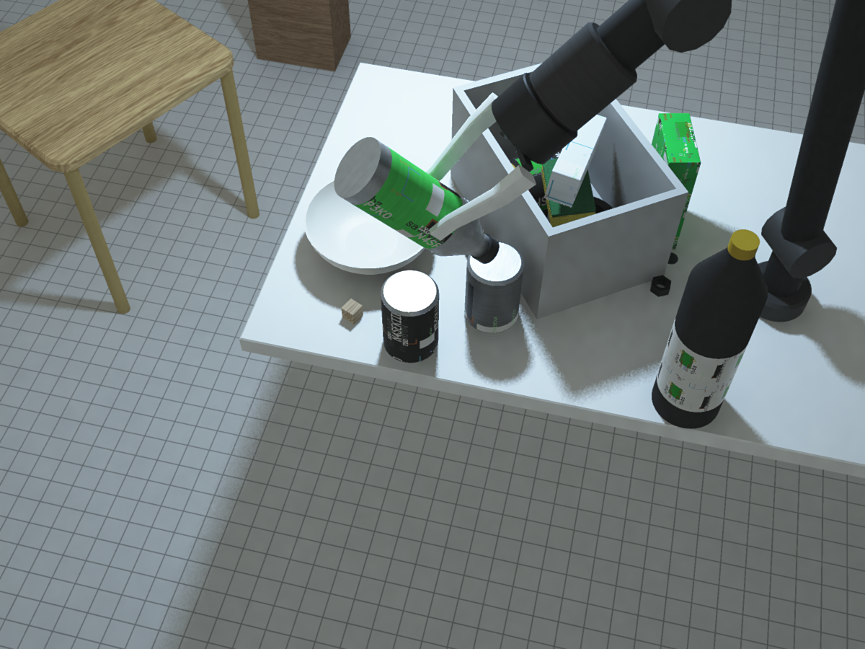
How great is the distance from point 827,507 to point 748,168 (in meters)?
0.758

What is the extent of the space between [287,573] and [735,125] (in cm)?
110.6

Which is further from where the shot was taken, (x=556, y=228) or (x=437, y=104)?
(x=437, y=104)

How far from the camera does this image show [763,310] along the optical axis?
139.6 centimetres

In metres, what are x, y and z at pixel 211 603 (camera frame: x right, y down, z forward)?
(-0.398, 0.502, 1.854)

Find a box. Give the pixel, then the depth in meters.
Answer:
(574, 163), 1.320 meters

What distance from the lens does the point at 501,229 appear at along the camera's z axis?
143.1 cm

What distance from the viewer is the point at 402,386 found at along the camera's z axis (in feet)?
7.010

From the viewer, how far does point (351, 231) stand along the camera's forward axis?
1498mm

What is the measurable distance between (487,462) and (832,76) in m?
1.133

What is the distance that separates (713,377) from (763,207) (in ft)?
1.425

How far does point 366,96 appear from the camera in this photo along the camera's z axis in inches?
66.16

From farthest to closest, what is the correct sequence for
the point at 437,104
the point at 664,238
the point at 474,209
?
the point at 437,104 > the point at 664,238 > the point at 474,209

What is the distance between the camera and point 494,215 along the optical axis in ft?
4.732

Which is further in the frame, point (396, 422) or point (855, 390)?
point (396, 422)

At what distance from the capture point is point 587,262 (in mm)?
1352

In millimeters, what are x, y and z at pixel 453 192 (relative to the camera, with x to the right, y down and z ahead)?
(21, -132, 1035)

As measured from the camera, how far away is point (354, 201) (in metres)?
0.977
